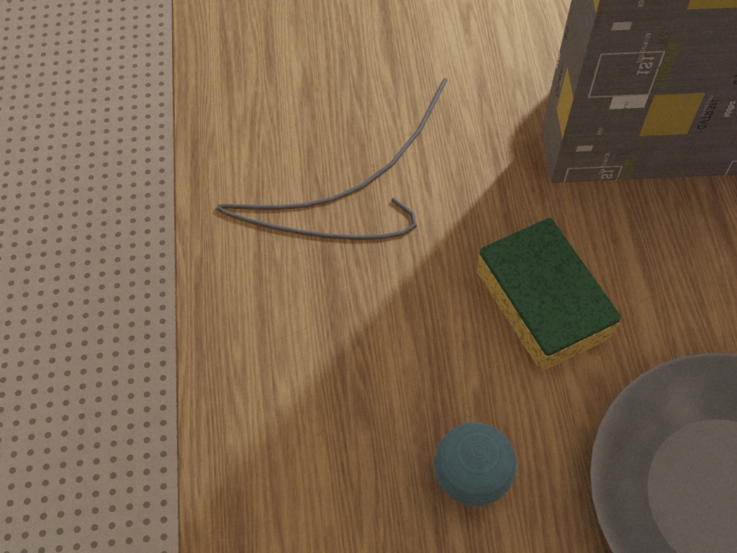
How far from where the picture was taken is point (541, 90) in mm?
862

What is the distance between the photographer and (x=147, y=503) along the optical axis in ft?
5.38

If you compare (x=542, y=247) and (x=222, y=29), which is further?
(x=222, y=29)

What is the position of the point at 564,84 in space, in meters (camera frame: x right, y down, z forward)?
(0.151, -0.148, 0.743)

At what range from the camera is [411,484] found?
687 millimetres

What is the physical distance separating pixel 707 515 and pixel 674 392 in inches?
3.51

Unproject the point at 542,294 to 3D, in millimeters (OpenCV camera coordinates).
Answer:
(130, 14, 721)

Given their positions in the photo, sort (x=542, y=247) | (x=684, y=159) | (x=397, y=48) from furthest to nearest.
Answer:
(x=397, y=48) > (x=684, y=159) > (x=542, y=247)

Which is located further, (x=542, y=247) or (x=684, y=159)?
(x=684, y=159)

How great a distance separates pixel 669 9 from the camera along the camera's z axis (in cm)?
64.1

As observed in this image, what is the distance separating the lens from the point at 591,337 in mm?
713

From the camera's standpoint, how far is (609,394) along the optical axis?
71.9cm

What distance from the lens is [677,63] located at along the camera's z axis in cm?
68.7

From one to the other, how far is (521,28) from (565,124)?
0.622 feet

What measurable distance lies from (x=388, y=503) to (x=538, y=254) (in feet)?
0.72

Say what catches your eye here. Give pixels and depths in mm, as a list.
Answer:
- sponge (547, 294): 722 mm

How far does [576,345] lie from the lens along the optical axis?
0.71 metres

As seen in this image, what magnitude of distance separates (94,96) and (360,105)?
1373 mm
